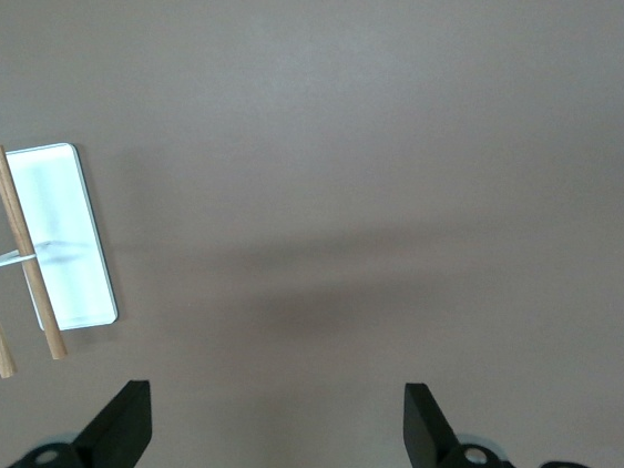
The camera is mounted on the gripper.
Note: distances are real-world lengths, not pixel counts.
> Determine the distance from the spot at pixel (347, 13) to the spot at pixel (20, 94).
40.8 cm.
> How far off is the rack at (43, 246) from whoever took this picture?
55.7 cm.
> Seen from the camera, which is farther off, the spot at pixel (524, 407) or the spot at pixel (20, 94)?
The spot at pixel (524, 407).
